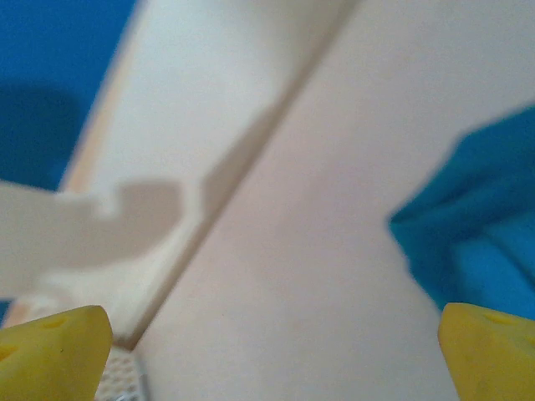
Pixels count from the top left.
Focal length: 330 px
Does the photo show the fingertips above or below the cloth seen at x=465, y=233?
below
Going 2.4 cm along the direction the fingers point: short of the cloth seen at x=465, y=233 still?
yes
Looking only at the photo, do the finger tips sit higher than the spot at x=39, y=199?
no
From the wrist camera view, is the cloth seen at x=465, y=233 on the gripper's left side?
no
